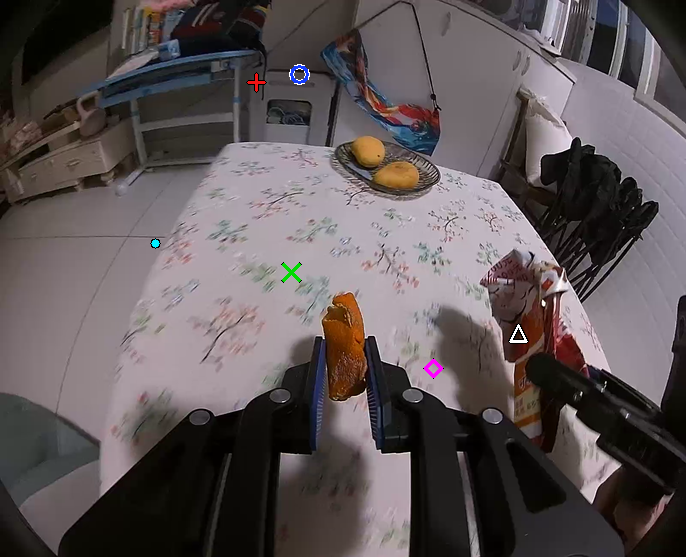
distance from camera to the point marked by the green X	8.3 in
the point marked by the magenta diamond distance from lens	6.9 in
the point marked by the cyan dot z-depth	30.1 in
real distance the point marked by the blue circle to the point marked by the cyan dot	34.1 in
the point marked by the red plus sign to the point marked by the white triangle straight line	47.2 in
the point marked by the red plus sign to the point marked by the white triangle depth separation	27.8 in
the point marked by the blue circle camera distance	32.9 in
